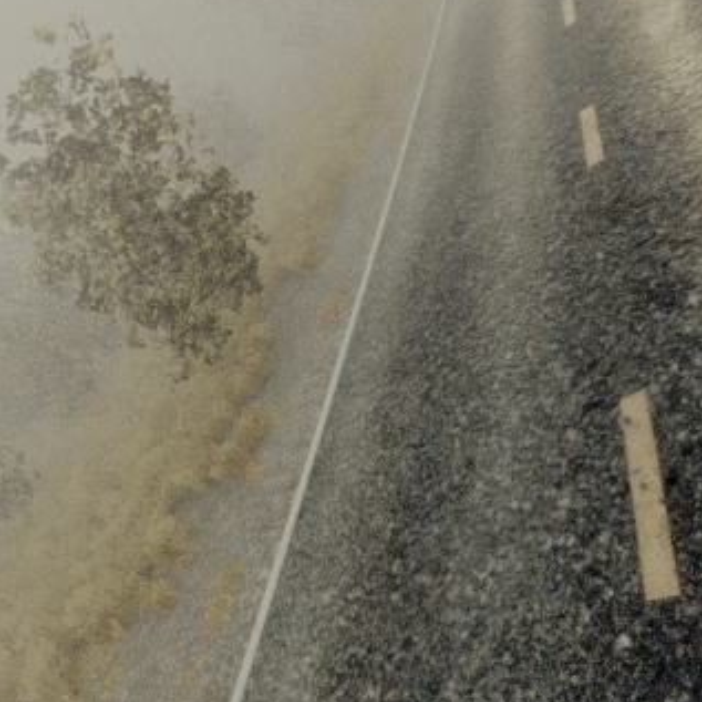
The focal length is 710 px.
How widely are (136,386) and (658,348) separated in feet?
43.9

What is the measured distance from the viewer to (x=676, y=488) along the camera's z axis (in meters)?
4.52

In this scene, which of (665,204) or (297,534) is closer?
(665,204)

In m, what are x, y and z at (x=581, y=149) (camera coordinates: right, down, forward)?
(2.45, -2.26, 8.29)

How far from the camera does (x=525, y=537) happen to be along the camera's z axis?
16.5ft

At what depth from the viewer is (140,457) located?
1267cm

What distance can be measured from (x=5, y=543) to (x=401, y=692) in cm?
1388

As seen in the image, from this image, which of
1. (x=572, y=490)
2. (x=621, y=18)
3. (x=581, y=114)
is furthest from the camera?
(x=621, y=18)

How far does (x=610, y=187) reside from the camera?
23.9ft

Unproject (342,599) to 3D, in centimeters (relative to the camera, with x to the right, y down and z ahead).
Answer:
(-13, 195, 596)

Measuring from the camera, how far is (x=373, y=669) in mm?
5186

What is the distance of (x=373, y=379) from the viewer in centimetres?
821

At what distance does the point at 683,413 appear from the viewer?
485 centimetres

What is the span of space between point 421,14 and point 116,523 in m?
21.8

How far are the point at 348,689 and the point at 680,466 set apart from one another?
261 cm

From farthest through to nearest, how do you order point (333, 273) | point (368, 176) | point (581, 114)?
point (368, 176), point (333, 273), point (581, 114)

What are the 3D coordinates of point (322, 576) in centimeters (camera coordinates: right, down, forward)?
(-31, 191, 637)

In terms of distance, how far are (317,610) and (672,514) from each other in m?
2.90

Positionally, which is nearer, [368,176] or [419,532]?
[419,532]

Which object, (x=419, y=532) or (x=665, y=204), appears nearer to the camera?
(x=419, y=532)

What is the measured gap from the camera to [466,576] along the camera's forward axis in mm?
5149

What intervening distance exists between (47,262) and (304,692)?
25.0 feet

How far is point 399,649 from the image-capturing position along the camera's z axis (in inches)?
202
